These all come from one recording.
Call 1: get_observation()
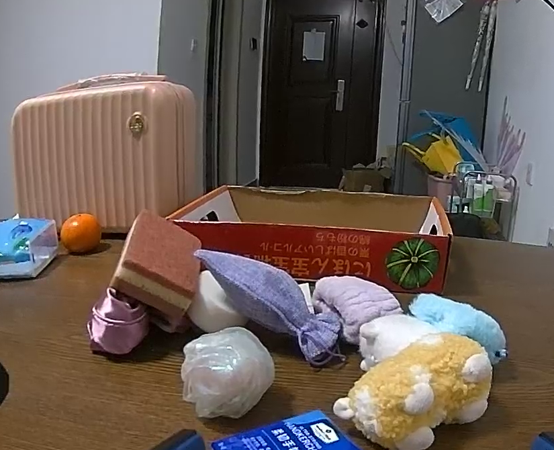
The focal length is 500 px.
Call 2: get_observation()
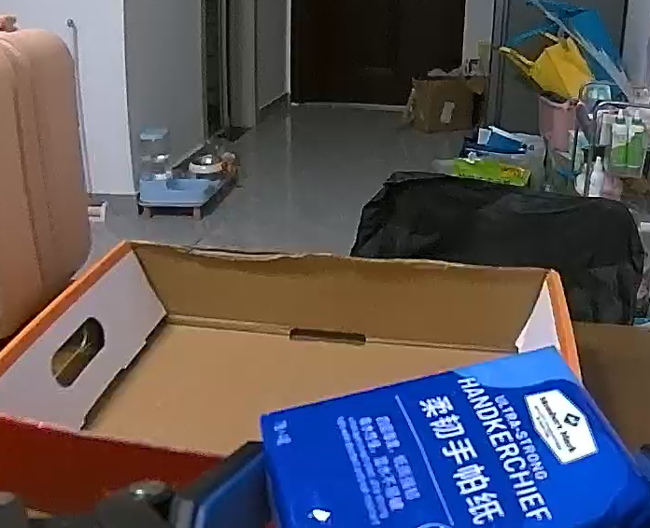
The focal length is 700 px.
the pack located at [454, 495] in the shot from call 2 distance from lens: 0.117 m
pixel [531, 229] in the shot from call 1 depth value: 1.760 m
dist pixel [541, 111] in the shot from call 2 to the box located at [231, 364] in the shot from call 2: 2.359 m
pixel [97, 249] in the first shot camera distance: 0.722 m
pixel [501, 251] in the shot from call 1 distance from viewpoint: 0.701 m
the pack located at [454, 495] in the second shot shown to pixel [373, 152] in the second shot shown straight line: 3.663 m
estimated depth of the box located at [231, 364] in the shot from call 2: 0.499 m
